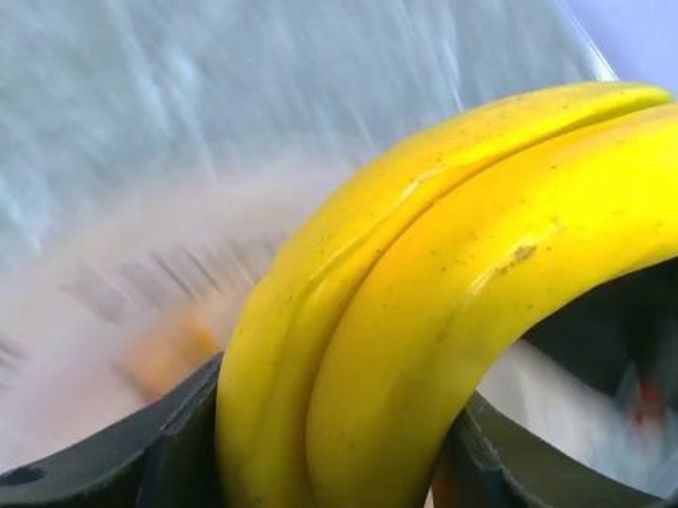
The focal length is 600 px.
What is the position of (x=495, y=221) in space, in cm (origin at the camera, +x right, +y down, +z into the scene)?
(2.5, -0.5, 9.4)

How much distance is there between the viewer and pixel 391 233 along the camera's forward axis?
0.103m

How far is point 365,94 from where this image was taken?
460 millimetres

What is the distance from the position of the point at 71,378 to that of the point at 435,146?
0.910ft

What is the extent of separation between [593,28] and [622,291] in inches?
18.90

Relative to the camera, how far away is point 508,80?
1.725 ft

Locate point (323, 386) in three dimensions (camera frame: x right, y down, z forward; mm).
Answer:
(-3, 23, 104)

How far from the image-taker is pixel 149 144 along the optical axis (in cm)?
38.2

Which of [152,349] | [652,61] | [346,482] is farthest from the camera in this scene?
[652,61]

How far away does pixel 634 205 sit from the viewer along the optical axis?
0.308 ft

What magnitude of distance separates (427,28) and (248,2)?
0.152 meters

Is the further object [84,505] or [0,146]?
[0,146]

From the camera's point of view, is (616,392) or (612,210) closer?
(612,210)

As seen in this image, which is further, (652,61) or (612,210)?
(652,61)

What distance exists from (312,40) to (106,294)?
0.802ft

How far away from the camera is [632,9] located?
593 millimetres

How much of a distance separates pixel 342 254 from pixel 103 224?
0.287 metres

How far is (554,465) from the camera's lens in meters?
0.080

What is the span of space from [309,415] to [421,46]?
0.446m

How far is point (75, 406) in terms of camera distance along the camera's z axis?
0.314 metres

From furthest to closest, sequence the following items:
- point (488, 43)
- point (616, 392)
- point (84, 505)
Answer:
point (488, 43) → point (616, 392) → point (84, 505)

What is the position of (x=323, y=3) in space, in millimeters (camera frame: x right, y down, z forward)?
(-11, -192, 477)

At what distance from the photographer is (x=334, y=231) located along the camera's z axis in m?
0.105
